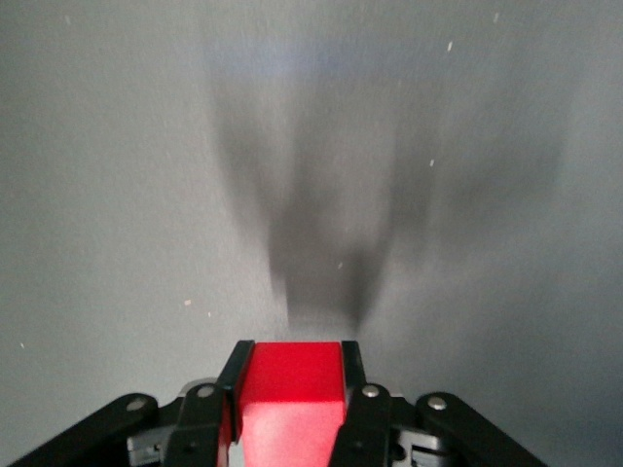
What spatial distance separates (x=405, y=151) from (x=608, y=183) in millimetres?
80

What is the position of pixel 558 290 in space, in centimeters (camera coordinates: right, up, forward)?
(10.7, -2.4, 16.4)

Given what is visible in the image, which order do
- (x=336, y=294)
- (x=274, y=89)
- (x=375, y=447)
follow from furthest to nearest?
(x=336, y=294)
(x=274, y=89)
(x=375, y=447)

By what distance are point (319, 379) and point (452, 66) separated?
12.0cm

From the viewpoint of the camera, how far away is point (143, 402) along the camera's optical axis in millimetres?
110

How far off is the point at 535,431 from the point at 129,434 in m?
0.195

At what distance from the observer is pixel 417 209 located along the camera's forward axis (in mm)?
156

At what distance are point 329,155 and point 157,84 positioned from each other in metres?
0.073

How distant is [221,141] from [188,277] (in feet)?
0.220

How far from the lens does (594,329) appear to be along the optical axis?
0.169 metres

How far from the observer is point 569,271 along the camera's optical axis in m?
0.160

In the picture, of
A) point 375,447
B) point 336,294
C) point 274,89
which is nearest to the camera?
point 375,447

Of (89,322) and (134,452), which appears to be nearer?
(134,452)

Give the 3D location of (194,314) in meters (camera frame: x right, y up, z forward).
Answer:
(-0.059, -0.039, 0.185)

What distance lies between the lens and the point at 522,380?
0.183 meters

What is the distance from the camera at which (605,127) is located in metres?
0.138

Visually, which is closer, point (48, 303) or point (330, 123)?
point (330, 123)

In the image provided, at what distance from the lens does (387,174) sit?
0.152 meters

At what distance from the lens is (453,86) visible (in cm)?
13.8

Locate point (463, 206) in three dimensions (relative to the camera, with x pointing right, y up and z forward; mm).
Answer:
(61, 12, 154)

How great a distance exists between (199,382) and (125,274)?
8.4 cm

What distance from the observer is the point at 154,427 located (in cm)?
10.7

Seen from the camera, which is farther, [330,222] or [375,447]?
[330,222]
